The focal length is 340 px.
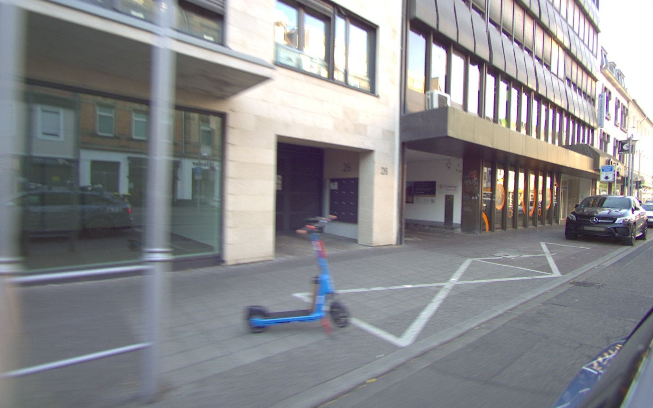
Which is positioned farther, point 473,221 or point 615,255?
point 473,221

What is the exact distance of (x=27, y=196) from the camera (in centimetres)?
997

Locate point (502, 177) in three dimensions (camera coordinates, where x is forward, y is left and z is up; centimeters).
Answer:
(1642, -878, 104)

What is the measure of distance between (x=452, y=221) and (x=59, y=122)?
26087 millimetres

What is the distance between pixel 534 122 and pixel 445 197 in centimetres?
658

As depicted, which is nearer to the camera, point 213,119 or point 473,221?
point 213,119

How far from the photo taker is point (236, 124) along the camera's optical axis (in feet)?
21.5

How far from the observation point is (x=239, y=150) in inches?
261

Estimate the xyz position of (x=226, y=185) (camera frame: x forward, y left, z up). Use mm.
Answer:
(6535, 1847, 281)

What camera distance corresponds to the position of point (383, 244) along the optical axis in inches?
373

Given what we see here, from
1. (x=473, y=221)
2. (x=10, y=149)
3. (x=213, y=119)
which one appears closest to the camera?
(x=10, y=149)

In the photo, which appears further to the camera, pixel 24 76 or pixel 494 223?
pixel 494 223

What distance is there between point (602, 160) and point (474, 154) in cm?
1100

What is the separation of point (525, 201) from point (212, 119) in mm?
15758

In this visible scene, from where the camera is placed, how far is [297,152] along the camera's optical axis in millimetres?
10978

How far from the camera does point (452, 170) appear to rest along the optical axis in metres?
14.3

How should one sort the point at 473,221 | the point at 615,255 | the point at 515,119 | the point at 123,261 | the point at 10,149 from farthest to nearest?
1. the point at 515,119
2. the point at 473,221
3. the point at 615,255
4. the point at 123,261
5. the point at 10,149

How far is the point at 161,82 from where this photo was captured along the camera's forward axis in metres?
2.44

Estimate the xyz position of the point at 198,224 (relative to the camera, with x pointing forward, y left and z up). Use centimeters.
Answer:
(857, 315, -59)

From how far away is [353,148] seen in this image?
9439 millimetres

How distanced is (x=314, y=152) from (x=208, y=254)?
583 cm

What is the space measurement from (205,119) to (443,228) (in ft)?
34.1

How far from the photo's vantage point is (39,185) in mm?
10055
